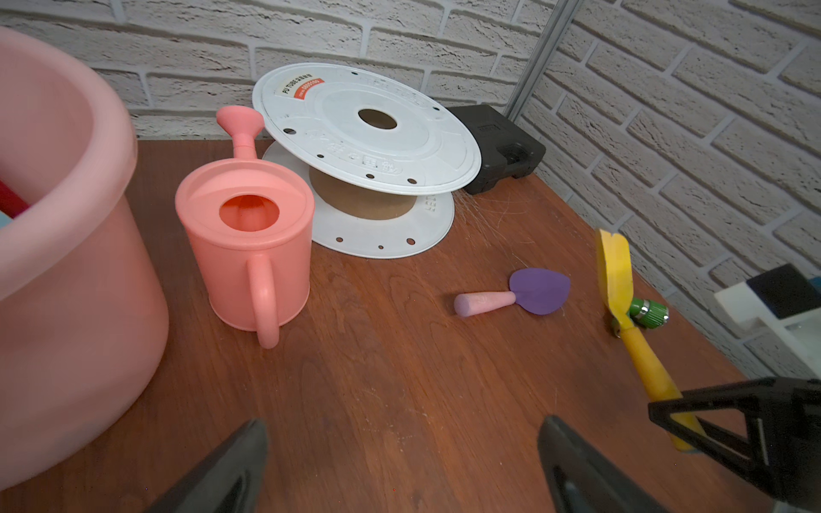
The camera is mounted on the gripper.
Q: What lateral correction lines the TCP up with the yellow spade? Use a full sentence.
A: Measured sideways from the fingers, the position of the yellow spade is 24.7 cm to the right.
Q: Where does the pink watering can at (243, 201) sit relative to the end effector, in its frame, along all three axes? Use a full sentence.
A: Relative to the jaws and in their own frame, the pink watering can is 12.4 cm to the left, 2.8 cm up and 15.7 cm forward.
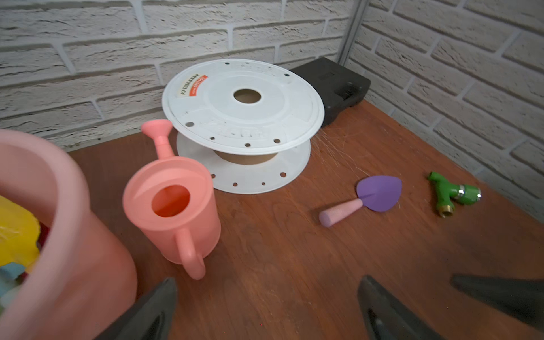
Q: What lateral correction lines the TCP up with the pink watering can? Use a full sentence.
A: Measured sideways from the fingers, the position of the pink watering can is 11.6 cm to the left.
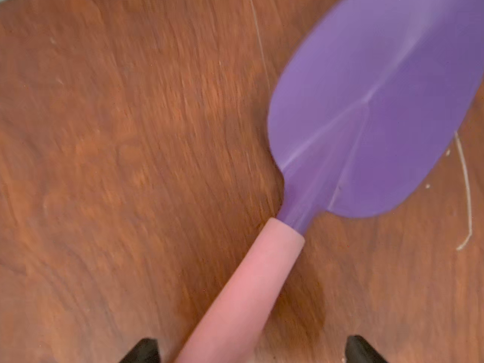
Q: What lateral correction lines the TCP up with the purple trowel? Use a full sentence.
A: Measured sideways from the fingers, the position of the purple trowel is 5.4 cm to the right.
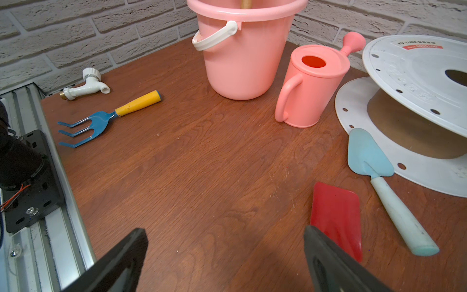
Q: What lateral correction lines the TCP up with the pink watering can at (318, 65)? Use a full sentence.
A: Measured sideways from the fingers, the position of the pink watering can is 16.1 cm to the right.
